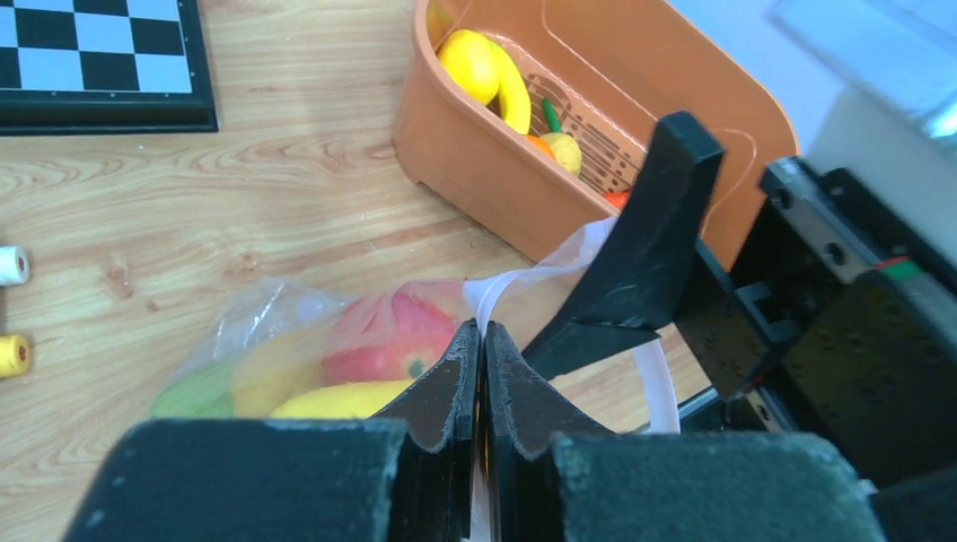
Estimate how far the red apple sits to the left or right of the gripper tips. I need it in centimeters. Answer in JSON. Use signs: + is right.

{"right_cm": -4.6}

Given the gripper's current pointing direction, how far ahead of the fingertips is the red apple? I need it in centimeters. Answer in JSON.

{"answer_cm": 4.1}

